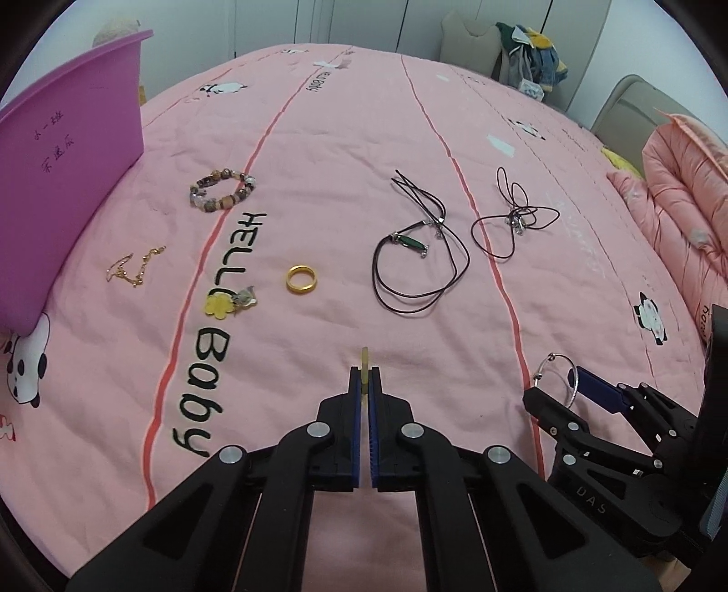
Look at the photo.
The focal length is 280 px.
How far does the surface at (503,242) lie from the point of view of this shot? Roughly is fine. 25 centimeters.
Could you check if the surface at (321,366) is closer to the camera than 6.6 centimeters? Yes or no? No.
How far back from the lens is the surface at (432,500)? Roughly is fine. 5 centimeters.
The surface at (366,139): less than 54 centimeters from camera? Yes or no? Yes.
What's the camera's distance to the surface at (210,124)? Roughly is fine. 30 centimeters.
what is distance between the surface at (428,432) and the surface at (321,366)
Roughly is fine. 9 centimeters.
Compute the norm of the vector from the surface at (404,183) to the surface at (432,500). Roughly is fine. 28 centimeters.
